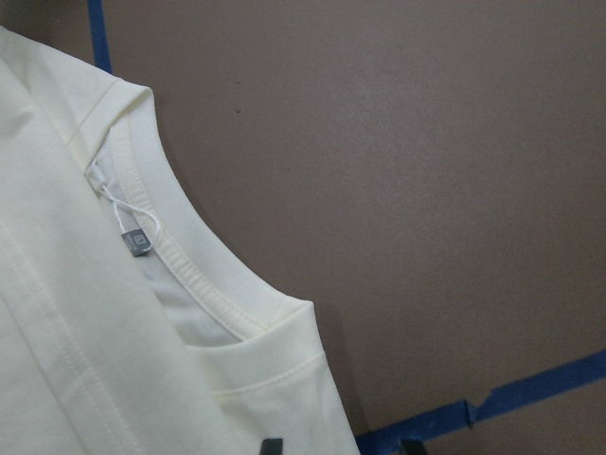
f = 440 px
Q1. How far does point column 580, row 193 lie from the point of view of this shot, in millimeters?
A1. 213

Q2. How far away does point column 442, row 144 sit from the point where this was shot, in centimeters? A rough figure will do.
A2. 23

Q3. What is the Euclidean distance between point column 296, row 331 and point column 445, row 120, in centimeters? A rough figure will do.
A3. 14

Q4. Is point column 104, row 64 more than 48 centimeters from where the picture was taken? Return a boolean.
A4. false

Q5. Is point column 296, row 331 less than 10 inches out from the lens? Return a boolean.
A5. true

